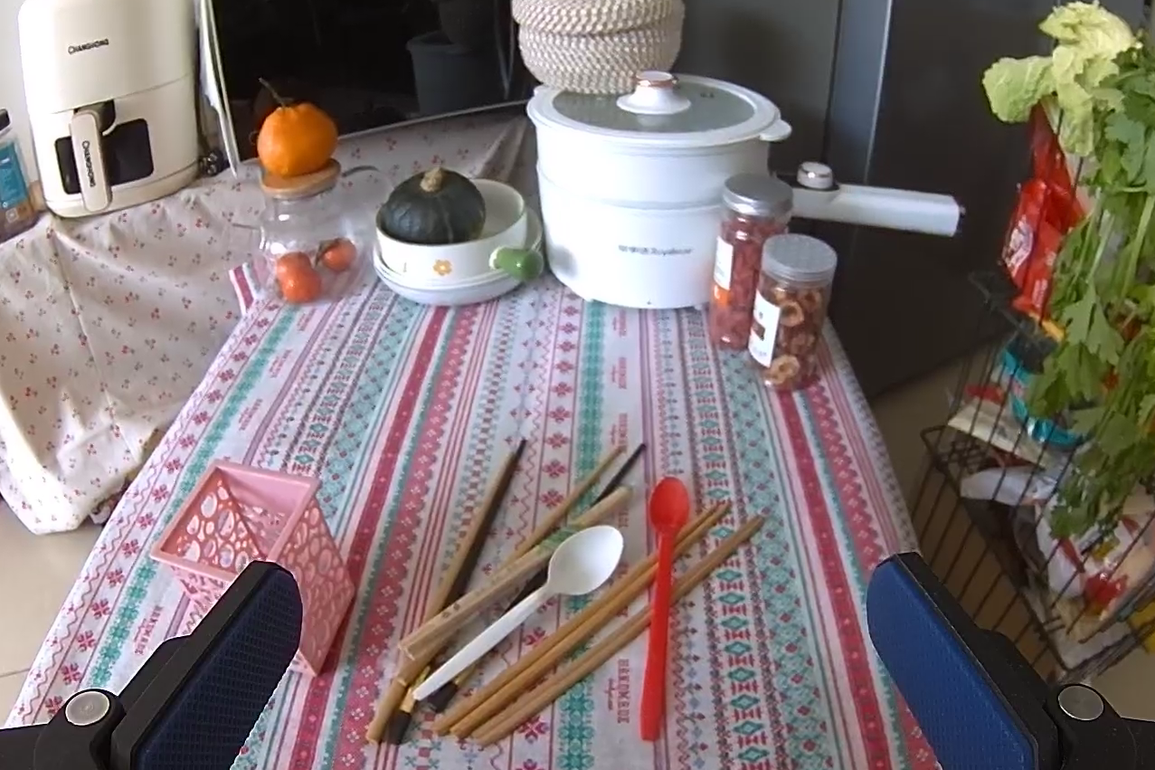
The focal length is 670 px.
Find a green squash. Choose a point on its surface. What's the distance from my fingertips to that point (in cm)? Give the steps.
Where the fingertips would meet: at (594, 542), depth ≈ 12.9 cm
Green squash: at (438, 204), depth ≈ 61.8 cm
Forward = object depth - fingertip depth = 61.8 - 12.9 = 48.9 cm
Right of the fingertips ≈ -14.5 cm
Down from the fingertips ≈ -18.2 cm
Total distance = sqrt(forward^2 + right^2 + down^2) = sqrt(48.9^2 + (-14.5)^2 + (-18.2)^2) = 54.2 cm
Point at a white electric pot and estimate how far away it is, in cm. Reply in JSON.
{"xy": [633, 172], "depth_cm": 54.3}
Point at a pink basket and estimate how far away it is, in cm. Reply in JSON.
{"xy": [241, 515], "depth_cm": 36.4}
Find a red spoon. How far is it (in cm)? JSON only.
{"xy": [668, 507], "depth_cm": 44.4}
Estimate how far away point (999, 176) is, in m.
0.852
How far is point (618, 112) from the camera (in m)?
0.592
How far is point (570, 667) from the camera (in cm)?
35.0
